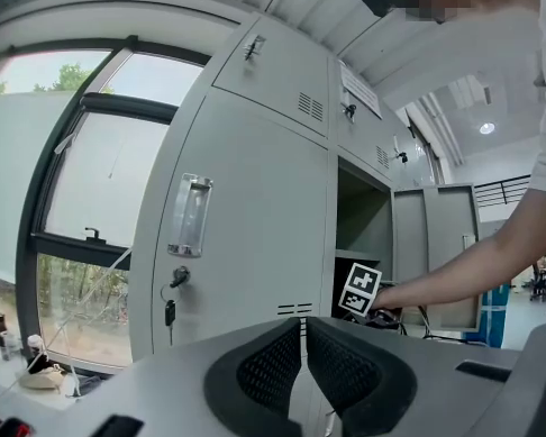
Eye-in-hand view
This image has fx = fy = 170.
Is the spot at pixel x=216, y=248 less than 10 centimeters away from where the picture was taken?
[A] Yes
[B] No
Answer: B
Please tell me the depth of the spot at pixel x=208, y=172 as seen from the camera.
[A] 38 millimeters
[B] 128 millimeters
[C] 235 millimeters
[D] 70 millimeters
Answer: C
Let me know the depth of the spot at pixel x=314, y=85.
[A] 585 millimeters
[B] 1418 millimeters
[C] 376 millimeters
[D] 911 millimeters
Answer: C
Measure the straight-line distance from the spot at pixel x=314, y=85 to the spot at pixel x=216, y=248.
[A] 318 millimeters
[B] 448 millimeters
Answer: B
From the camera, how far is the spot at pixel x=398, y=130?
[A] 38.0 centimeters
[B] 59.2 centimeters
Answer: B
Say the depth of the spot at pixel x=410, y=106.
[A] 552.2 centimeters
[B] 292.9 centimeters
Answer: B
